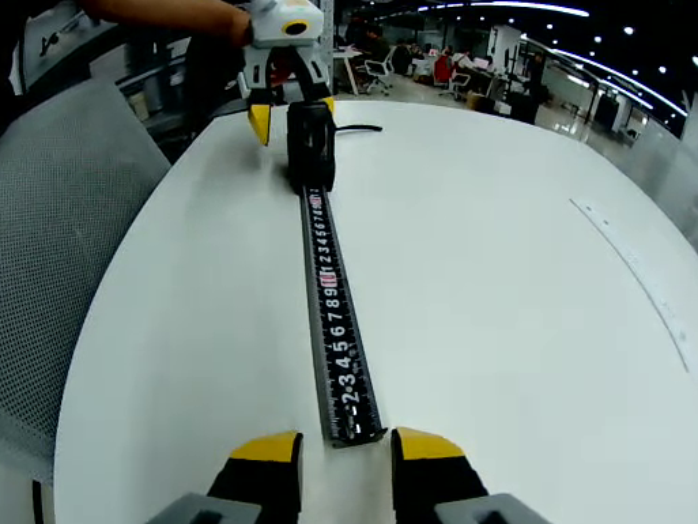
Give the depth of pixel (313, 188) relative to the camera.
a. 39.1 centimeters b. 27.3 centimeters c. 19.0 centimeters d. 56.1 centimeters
b
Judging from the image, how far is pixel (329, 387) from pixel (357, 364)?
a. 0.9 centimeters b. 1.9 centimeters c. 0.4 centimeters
b
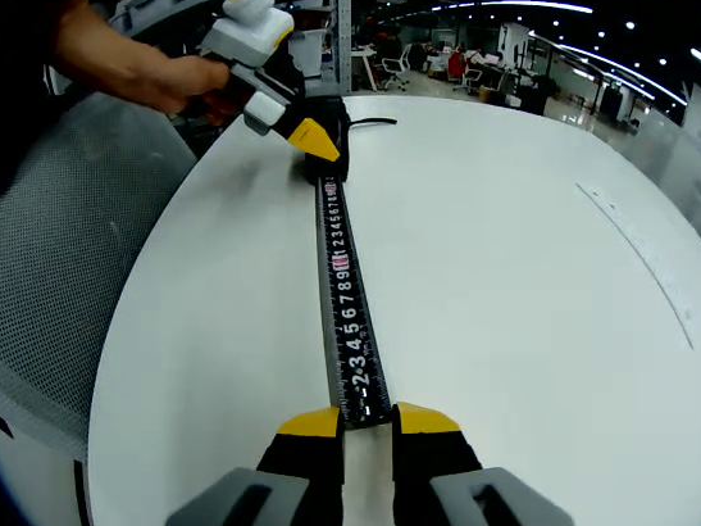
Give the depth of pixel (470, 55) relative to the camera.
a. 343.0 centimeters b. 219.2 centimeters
a
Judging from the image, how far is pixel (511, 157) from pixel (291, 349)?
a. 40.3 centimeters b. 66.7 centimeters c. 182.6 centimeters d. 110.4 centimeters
a
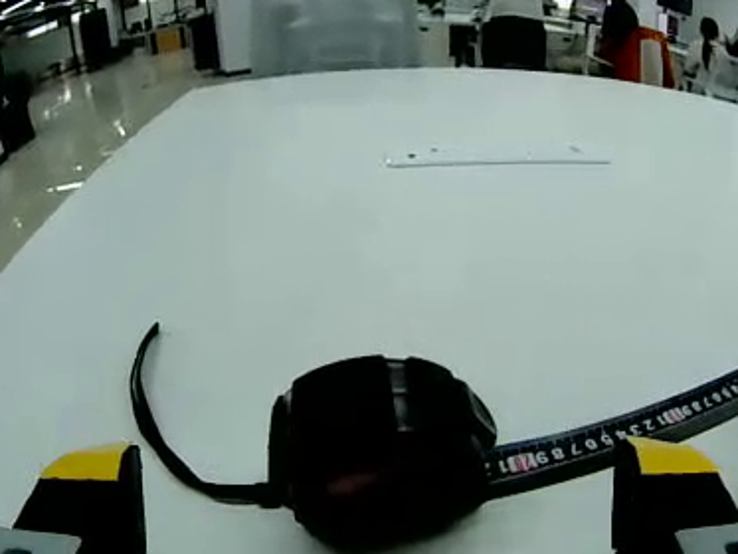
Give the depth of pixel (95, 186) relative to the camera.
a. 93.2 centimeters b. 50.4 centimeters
b
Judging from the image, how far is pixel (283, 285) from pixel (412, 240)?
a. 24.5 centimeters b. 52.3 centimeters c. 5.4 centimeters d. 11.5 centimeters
d
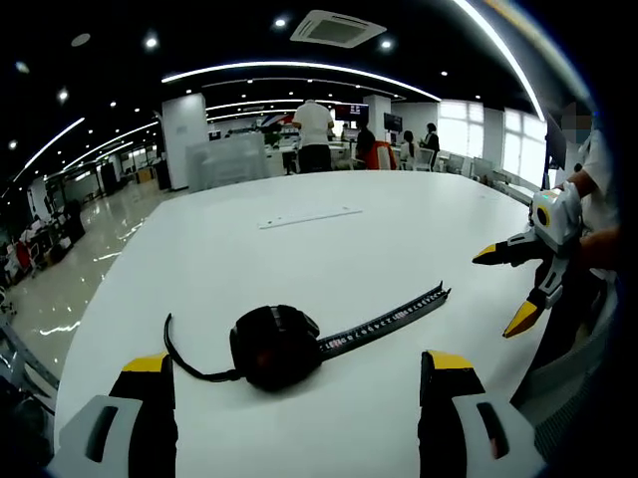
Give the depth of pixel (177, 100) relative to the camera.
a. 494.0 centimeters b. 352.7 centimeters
b
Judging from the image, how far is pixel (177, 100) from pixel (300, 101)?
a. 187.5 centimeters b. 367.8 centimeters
b
